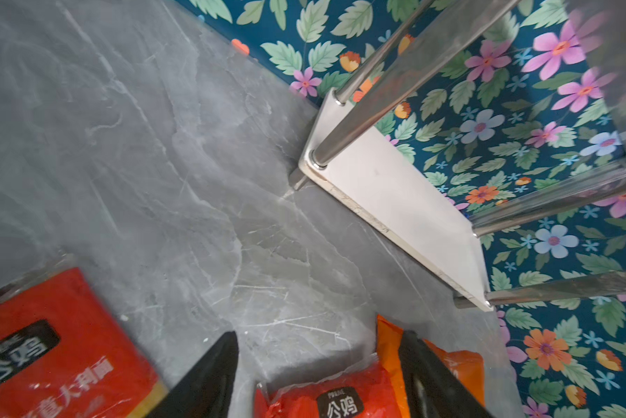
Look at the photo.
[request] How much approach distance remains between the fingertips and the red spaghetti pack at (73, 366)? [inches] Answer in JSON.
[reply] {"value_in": 1.3}
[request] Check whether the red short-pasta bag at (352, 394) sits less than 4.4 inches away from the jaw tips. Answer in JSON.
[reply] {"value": false}
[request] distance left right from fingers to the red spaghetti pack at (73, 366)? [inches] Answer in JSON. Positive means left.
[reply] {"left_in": 6.7}
